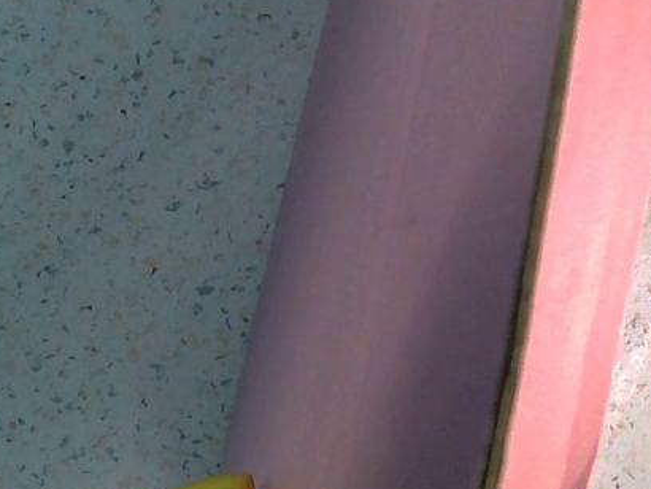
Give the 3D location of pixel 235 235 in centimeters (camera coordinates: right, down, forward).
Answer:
(-2.6, -0.2, 18.7)

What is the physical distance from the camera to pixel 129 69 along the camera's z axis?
19.1cm

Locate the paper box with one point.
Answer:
(416, 223)

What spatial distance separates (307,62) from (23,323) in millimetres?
114

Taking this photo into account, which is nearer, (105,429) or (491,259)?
(491,259)

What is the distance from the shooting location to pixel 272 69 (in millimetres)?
192

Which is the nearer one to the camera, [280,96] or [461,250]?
[461,250]

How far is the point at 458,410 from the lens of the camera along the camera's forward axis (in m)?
0.059

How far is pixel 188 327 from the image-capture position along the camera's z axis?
0.604 ft

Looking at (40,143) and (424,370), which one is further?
(40,143)

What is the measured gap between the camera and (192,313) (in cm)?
18.5

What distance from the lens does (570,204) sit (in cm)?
5.7

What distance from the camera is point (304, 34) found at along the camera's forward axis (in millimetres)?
194

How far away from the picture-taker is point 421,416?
0.208ft

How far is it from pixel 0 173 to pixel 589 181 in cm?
17.7

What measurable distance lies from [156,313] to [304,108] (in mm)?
74

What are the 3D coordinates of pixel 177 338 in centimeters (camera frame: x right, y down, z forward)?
(-4.3, 2.8, 18.4)

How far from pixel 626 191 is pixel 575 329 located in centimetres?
1.4
